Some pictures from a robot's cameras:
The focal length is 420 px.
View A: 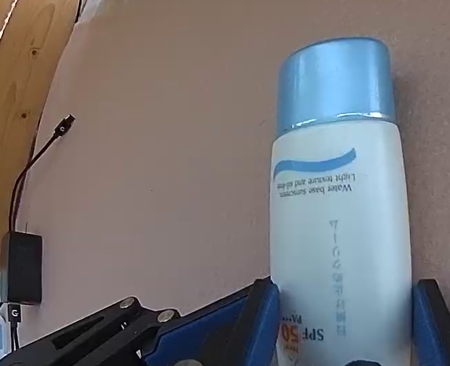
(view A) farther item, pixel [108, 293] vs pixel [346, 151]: pixel [108, 293]
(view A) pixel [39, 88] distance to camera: 49.1 cm
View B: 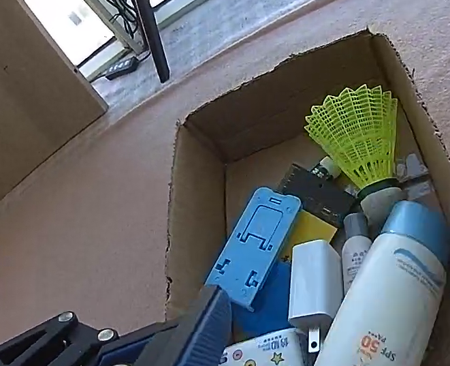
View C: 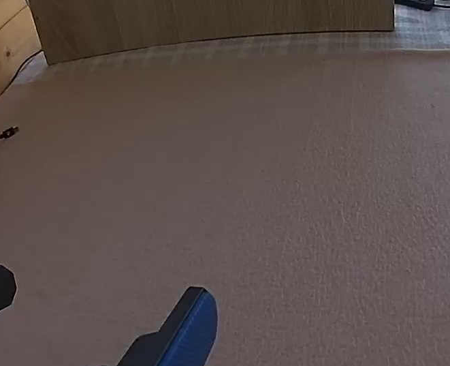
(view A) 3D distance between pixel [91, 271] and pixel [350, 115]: 23.7 cm
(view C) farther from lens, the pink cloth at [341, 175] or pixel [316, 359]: the pink cloth at [341, 175]
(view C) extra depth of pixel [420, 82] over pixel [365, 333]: 13.7 cm
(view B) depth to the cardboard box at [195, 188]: 31.3 cm
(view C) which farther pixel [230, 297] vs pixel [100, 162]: pixel [100, 162]
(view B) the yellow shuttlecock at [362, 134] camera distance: 24.2 cm
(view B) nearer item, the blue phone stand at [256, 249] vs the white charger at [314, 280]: the white charger
